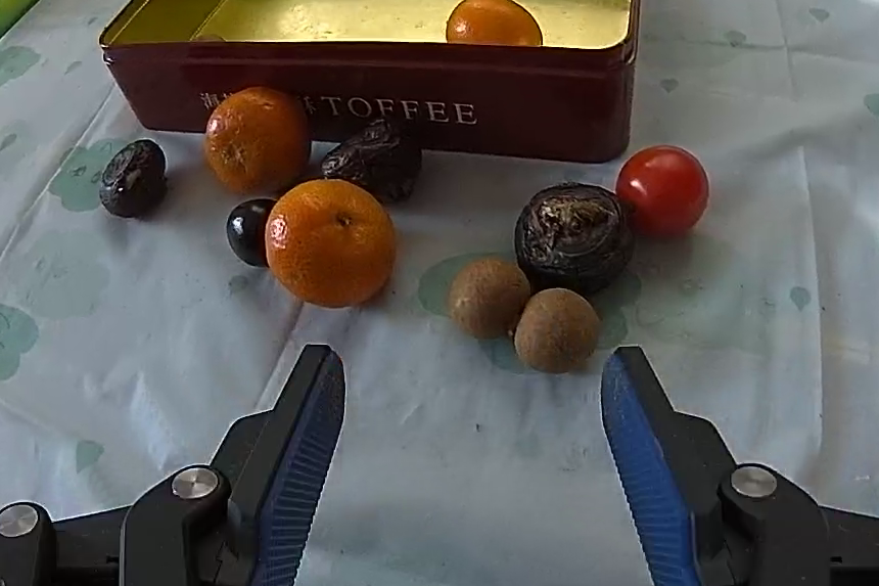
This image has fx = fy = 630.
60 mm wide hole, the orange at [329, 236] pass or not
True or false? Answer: True.
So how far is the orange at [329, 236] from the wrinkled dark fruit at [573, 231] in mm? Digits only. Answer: 73
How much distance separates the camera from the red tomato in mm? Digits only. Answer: 193
